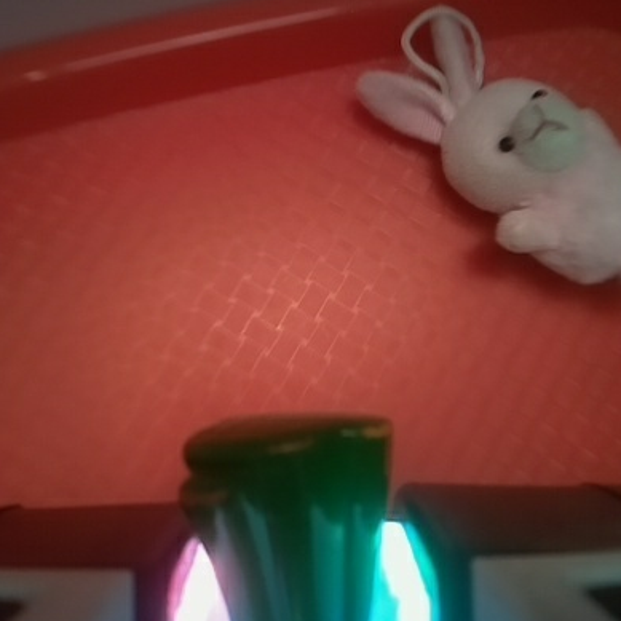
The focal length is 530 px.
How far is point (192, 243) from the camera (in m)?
0.168
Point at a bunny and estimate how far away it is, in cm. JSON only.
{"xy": [577, 189], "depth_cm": 14.3}
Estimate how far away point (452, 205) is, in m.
0.173
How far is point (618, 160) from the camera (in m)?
0.143
